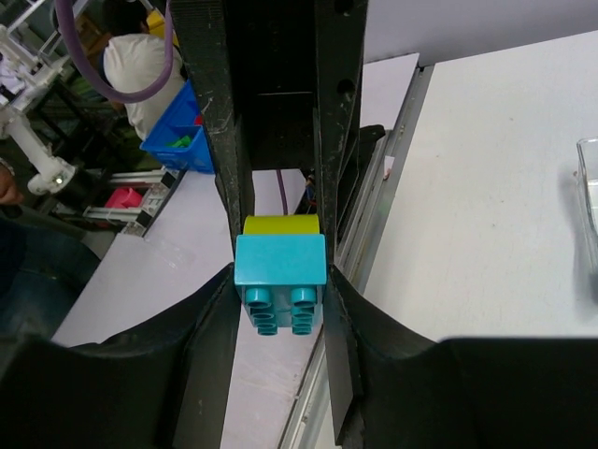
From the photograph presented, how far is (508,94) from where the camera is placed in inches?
20.50

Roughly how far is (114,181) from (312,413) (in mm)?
821

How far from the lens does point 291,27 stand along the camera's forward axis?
14.8cm

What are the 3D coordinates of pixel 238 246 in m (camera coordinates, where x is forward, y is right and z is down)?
(0.129, -0.021, 0.006)

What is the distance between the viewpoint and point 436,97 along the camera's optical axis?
23.26 inches

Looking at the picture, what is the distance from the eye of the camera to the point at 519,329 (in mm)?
357

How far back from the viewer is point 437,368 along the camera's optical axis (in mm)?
38

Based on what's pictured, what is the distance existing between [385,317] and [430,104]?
1.897ft

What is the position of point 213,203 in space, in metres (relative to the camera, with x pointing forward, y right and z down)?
(0.737, -0.173, -0.053)

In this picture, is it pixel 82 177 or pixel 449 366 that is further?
pixel 82 177

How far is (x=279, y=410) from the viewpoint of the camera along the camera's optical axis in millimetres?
430

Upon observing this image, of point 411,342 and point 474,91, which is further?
point 474,91

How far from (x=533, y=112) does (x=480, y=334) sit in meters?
0.313

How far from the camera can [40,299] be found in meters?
0.873

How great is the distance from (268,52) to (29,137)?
102.4cm

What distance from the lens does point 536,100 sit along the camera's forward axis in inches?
19.35

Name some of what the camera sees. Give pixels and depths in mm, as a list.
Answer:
- teal brick [279, 259]: 126 mm

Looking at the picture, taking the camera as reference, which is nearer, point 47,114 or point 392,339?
point 392,339
